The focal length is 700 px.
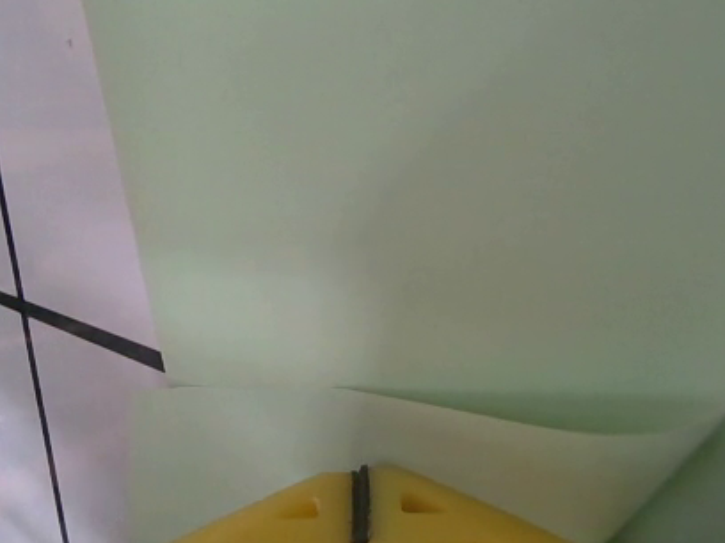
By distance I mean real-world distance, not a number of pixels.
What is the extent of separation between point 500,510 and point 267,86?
59 mm

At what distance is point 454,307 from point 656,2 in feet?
0.120

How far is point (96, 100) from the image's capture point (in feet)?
0.399

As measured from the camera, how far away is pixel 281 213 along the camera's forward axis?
0.311 ft

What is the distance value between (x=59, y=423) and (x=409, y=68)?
5.33 inches

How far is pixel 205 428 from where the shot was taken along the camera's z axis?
121 mm

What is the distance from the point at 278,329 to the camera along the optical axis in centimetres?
10.1

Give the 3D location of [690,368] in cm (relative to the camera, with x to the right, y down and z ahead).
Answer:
(2.9, 0.9, 6.3)

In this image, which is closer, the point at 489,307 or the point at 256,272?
the point at 489,307

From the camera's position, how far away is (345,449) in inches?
3.84

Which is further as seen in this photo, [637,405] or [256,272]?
[256,272]

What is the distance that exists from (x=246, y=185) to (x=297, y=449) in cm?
4.0

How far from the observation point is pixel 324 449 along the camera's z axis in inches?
3.96

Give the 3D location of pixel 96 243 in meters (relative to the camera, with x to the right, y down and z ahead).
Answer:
(-0.051, -0.005, 0.134)

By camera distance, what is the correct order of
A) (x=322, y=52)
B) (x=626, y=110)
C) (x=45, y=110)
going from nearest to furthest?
(x=626, y=110) → (x=322, y=52) → (x=45, y=110)

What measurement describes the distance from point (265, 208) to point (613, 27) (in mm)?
52

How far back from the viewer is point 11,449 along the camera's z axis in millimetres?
198

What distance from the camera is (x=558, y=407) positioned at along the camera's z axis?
0.073 m

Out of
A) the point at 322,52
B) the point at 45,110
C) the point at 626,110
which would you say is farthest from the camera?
the point at 45,110

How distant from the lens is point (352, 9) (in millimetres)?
79

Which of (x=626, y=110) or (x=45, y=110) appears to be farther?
(x=45, y=110)

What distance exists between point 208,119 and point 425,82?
1.55 inches

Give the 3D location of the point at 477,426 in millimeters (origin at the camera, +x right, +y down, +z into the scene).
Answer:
(13, 18, 81)
